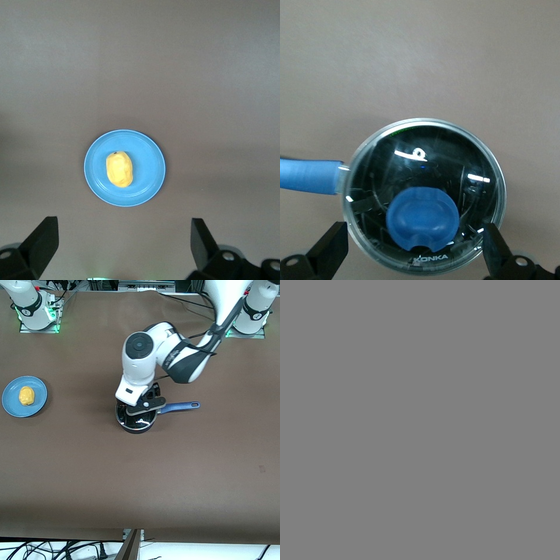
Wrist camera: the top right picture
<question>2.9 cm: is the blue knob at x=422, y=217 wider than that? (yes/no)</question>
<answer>yes</answer>
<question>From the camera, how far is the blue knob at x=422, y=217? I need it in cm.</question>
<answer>18.5 cm</answer>
